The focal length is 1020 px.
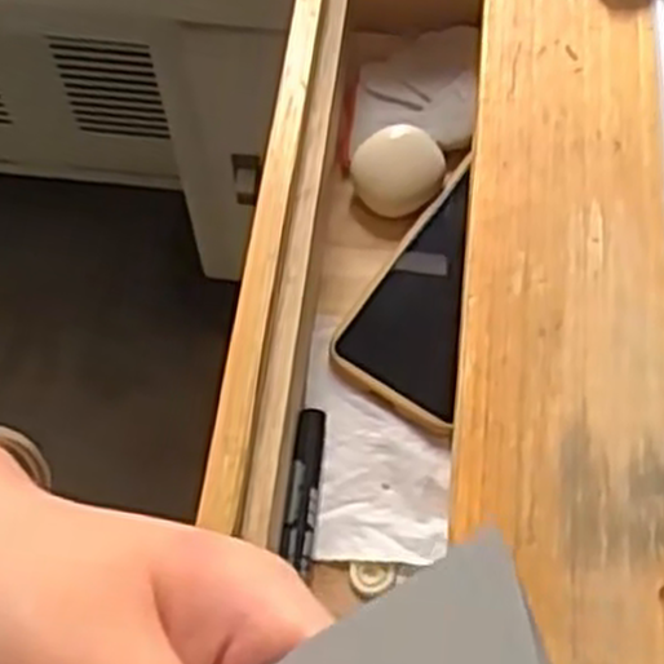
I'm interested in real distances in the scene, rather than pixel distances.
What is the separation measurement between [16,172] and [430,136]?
2.496 feet

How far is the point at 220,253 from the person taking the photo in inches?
42.52

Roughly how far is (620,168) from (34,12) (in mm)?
518

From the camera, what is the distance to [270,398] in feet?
1.451

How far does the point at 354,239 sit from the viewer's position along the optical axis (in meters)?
0.564

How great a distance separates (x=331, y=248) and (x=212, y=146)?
1.226ft

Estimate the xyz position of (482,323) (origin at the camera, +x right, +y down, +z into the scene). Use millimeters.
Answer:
(53, -4, 358)

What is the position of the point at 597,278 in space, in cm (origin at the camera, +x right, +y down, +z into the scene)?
(9.6, -2.0, 36.3)

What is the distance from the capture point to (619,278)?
364 mm

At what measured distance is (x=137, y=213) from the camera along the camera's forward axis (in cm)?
120.7

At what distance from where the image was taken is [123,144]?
112.6 cm

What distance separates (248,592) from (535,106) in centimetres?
24.6

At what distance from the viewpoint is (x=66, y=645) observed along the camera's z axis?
8.24 inches

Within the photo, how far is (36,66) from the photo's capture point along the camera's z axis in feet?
3.388

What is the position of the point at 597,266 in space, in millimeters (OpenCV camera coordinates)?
(96, -24, 365)

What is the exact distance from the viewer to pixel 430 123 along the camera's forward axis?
1.911 ft

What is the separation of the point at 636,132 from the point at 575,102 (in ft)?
0.089
